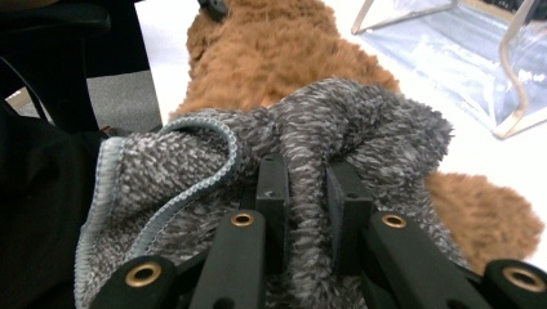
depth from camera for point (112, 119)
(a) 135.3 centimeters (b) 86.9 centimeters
(a) 135.3 centimeters
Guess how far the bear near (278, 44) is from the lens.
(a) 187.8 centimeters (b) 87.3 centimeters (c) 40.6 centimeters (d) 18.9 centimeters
(d) 18.9 centimeters
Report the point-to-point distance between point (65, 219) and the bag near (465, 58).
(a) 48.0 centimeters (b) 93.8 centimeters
(a) 48.0 centimeters
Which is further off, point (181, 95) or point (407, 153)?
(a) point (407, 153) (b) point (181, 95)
(b) point (181, 95)
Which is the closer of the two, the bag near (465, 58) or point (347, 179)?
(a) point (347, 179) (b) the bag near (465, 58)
(a) point (347, 179)
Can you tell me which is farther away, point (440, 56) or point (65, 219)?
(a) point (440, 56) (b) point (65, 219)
(a) point (440, 56)
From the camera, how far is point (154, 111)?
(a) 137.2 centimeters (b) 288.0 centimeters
(a) 137.2 centimeters
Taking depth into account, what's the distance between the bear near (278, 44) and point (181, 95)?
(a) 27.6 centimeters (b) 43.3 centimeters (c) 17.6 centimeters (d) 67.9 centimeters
(c) 17.6 centimeters
